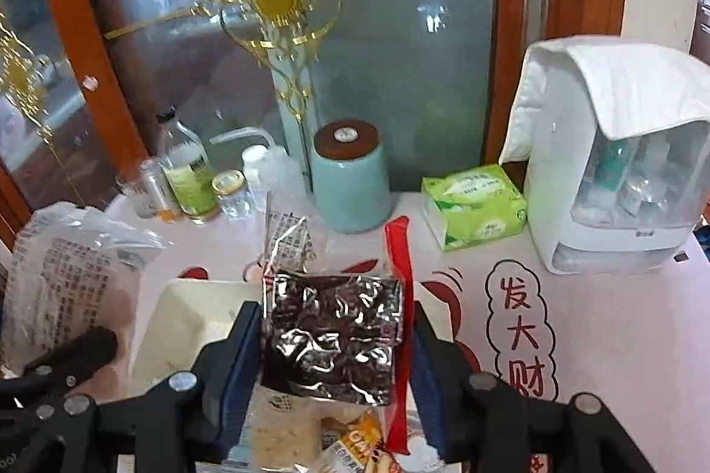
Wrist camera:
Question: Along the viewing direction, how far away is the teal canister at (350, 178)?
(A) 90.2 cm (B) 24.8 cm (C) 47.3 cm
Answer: C

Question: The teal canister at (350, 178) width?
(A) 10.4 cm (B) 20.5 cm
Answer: A

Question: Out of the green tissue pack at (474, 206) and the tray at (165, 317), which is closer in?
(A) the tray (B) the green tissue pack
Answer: A

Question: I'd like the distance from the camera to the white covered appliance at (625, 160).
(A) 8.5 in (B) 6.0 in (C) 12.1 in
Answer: C

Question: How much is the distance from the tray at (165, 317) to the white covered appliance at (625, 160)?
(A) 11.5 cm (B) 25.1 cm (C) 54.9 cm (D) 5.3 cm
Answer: C

